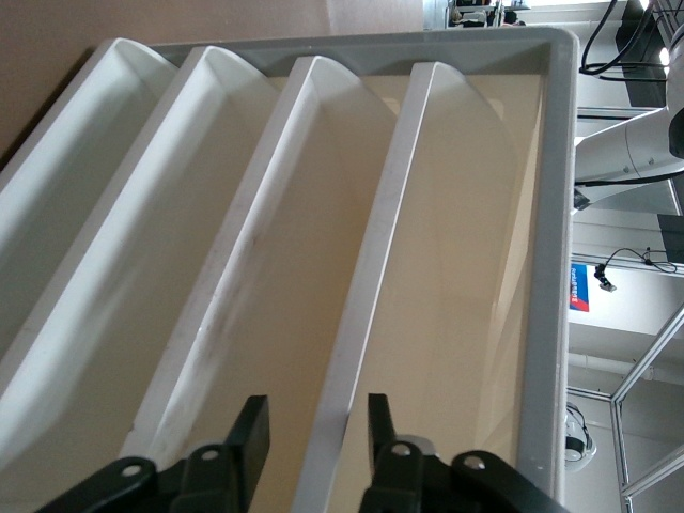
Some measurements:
In camera coordinates, the point at (310, 359) has a depth of eight inches.
In camera coordinates, the point at (576, 89) has a depth of seven inches.
In camera coordinates, the point at (619, 138) has a depth of twenty-four inches.
In camera coordinates, the point at (277, 203) has a depth of eight inches.
In camera coordinates, the point at (162, 405) has a depth of six inches.
In camera coordinates, the point at (258, 131) has a depth of eleven inches.
Measured in 3D, the distance from the point at (619, 138) to the point at (310, 359) is twenty-five inches.
In the real scene, the point at (576, 89) and the point at (258, 131) are separated by eight inches, point to point.
